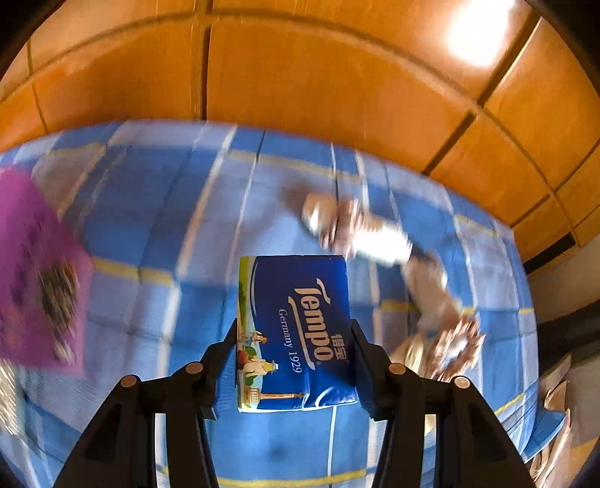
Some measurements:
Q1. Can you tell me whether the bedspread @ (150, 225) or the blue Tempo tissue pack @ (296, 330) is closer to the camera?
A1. That's the blue Tempo tissue pack.

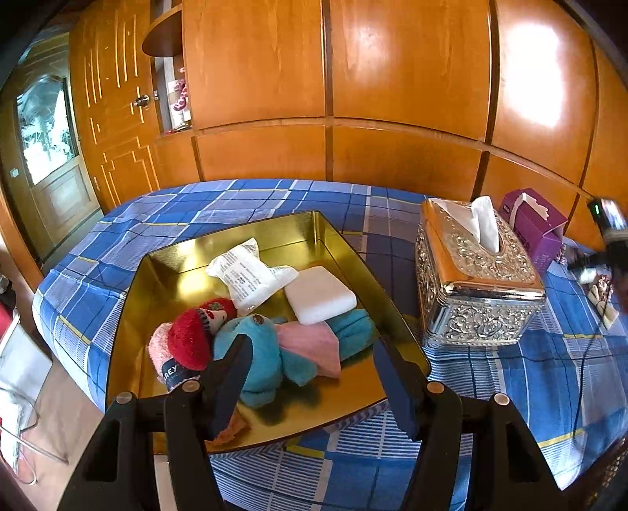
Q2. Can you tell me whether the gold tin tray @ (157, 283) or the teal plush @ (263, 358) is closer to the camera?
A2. That's the teal plush.

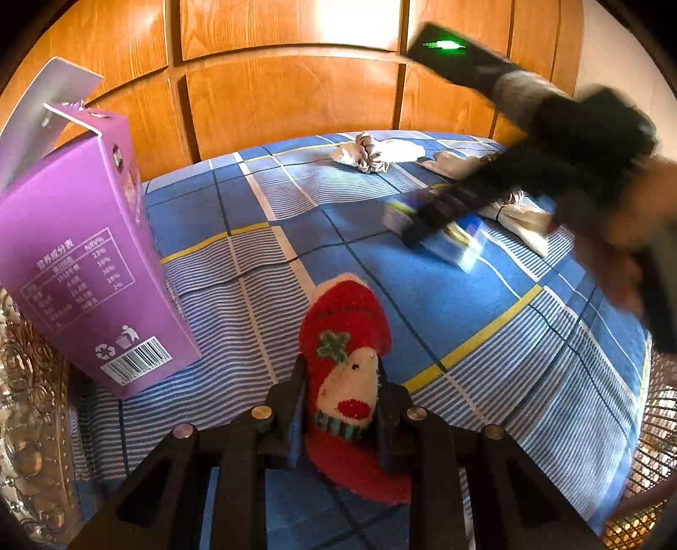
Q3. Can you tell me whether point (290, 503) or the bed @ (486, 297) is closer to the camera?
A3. That's point (290, 503).

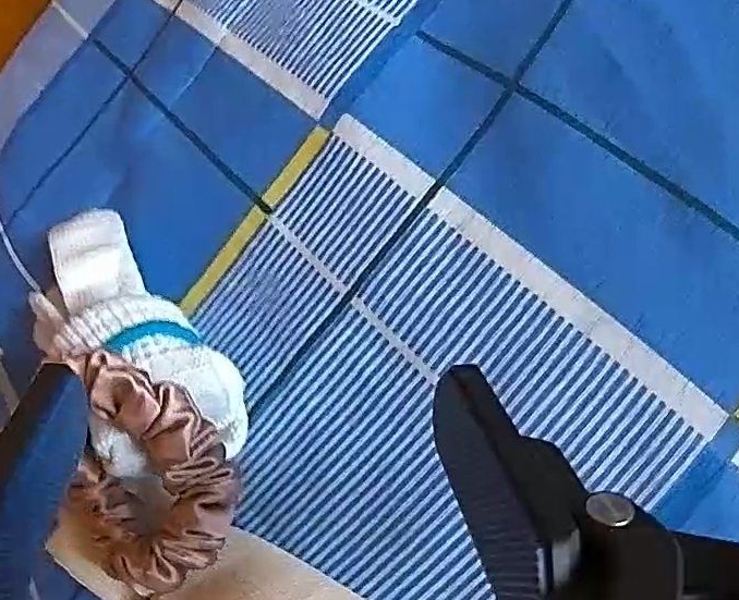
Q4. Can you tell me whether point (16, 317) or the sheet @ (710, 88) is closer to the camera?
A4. That's the sheet @ (710, 88).

